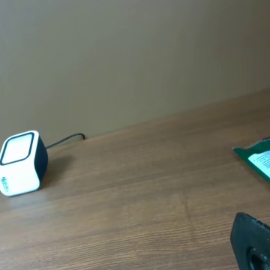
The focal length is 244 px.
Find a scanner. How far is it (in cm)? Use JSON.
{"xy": [21, 164], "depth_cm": 47.8}
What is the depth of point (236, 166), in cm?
38.3
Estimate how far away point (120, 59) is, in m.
0.56
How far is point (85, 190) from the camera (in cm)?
44.6
